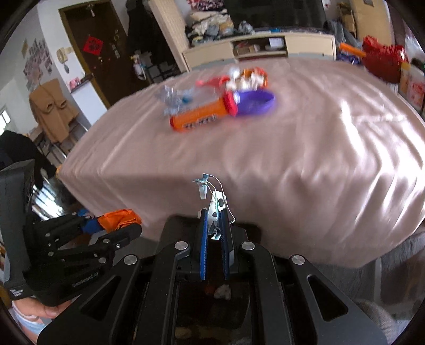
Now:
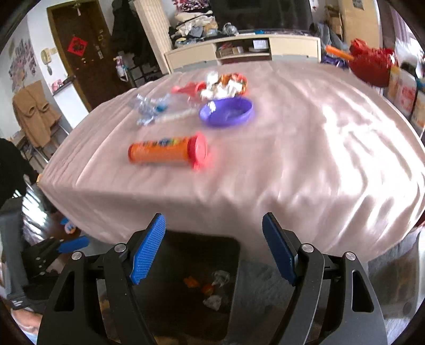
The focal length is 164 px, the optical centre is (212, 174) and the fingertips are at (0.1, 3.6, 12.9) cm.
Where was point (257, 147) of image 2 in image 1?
[280, 132]
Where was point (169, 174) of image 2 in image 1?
[199, 155]
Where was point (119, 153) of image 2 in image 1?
[147, 140]
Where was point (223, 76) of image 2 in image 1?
[245, 70]
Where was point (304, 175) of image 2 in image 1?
[323, 155]
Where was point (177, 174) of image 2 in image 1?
[207, 155]
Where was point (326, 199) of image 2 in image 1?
[344, 177]
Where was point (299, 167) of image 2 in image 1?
[319, 149]
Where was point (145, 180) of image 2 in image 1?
[175, 161]
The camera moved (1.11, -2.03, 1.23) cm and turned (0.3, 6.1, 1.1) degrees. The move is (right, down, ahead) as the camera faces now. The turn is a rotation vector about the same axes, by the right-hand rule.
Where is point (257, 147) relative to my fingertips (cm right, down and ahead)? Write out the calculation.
In image 1: (280, 132)
Lens distortion: too large to triangulate
Estimated depth: about 16.8 cm
Right of the camera: about 4.8 cm
Down from the camera: about -2.9 cm
Offset = (right, down, depth) - fingertips = (4.8, -2.9, 16.8) - (0.1, 3.6, 12.9) = (4.7, -6.5, 3.9) cm
Would the fingertips close on that exact spot? no
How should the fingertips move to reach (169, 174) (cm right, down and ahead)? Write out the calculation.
In image 1: (199, 155)
Lens distortion: small
Without the rotation = (199, 155) rotated by (-0.3, -6.1, -1.1) degrees = (181, 156)
Disparity in y = 156 - 174 = -18 px
Pixels from centre = 156 - 174 = -18 px
Depth = (focal length * move down - pixels from centre * move ahead) / disparity = (164 * (-2.03) - (-18) * 1.23) / (-18) = (-332.92 - (-22.14)) / (-18) = -310.78 / (-18) = 17.3 cm
Right of the camera = (x - centre x) * depth / focal length = (169 - 212) * 17.3 / 164 = -4.5 cm
Down from the camera = (y - centre y) * depth / focal length = (174 - 174) * 17.3 / 164 = 0.0 cm
Offset = (right, down, depth) - fingertips = (-4.5, 0.0, 17.3) - (0.1, 3.6, 12.9) = (-4.6, -3.6, 4.4) cm
Would the fingertips close on that exact spot? no
